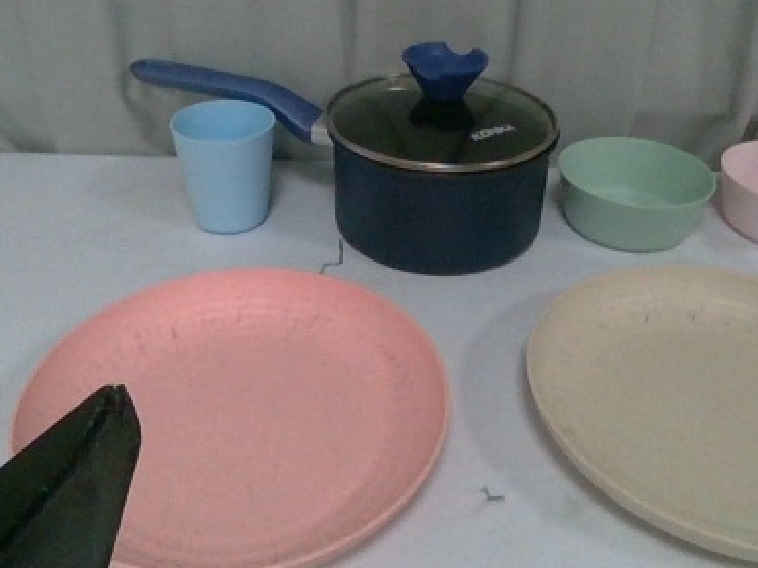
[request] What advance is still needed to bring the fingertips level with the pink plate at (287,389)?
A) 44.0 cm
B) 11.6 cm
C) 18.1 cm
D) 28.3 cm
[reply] D
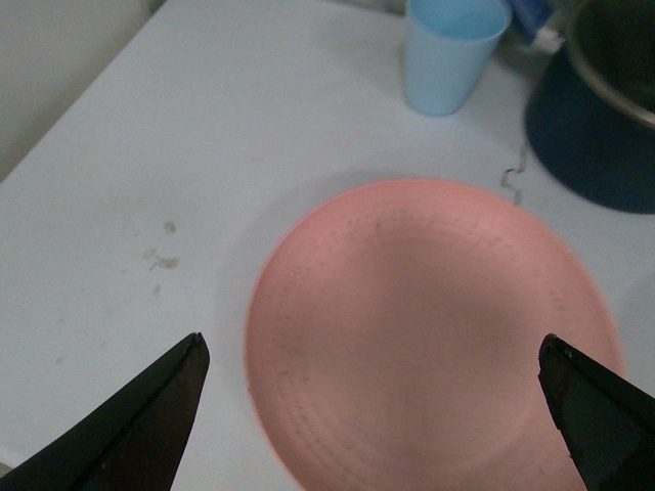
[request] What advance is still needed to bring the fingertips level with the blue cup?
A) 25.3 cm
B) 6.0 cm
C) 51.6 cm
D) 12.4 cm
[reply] A
